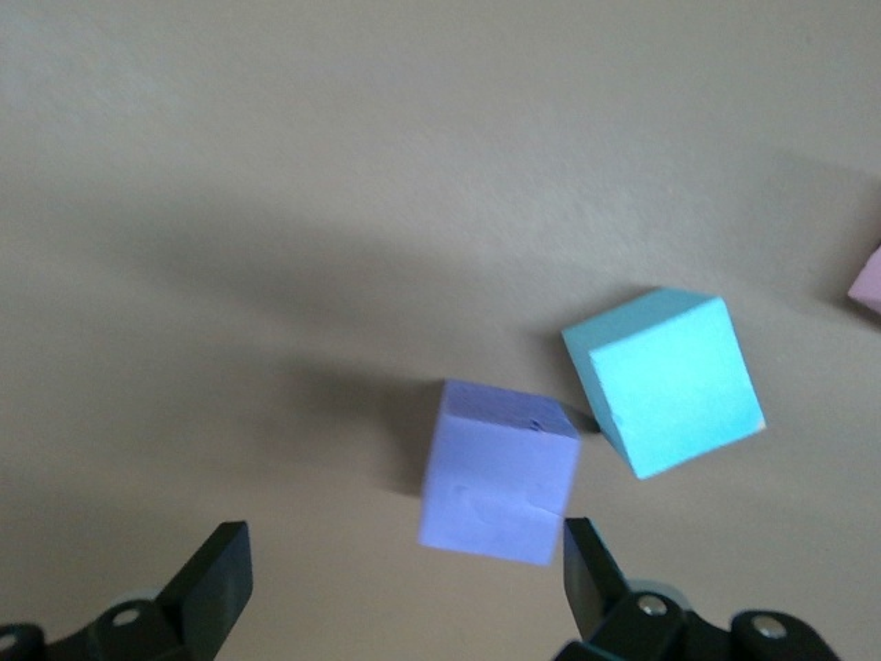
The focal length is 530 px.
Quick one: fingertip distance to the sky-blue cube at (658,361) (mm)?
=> 122 millimetres
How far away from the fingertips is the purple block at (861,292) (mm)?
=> 242 millimetres
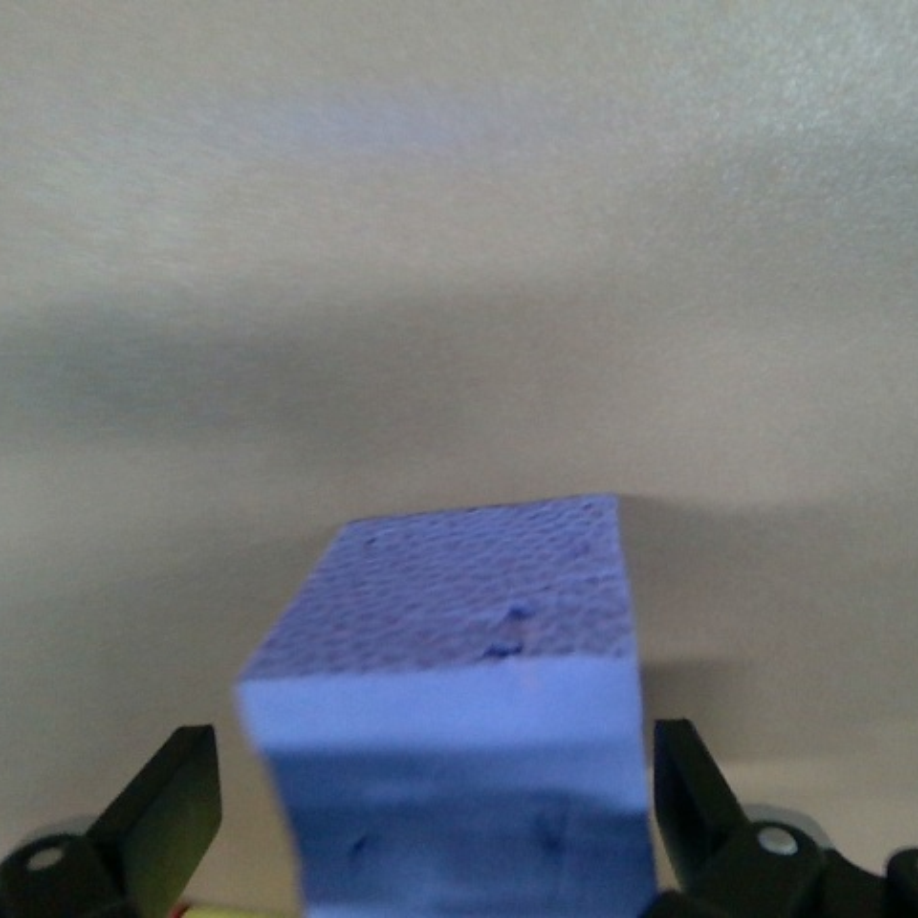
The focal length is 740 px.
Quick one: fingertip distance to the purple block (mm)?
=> 59 millimetres
